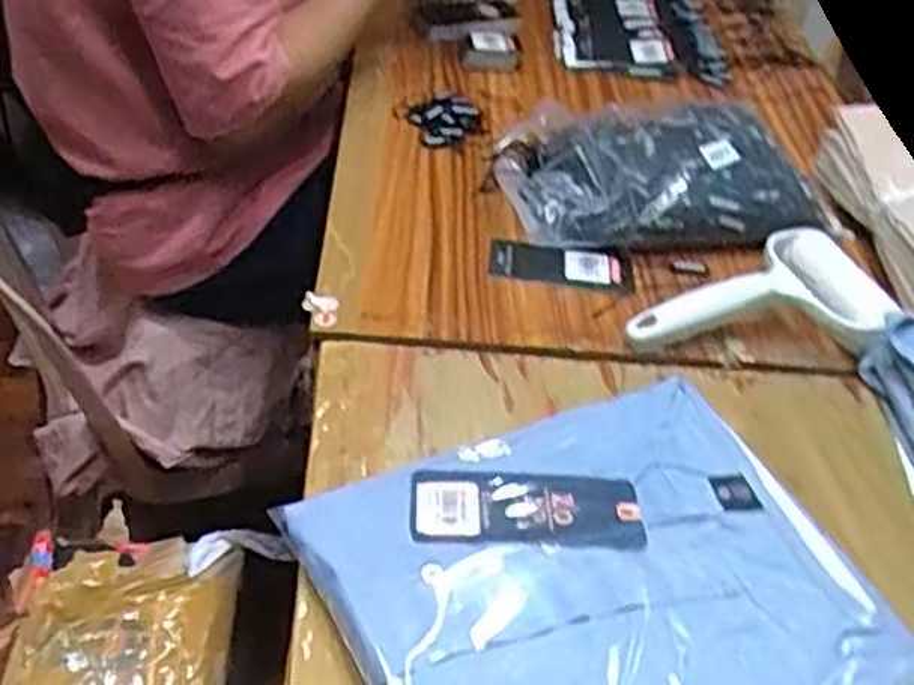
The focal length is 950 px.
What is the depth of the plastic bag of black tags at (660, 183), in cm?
76.6
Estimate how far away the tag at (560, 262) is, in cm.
71.4
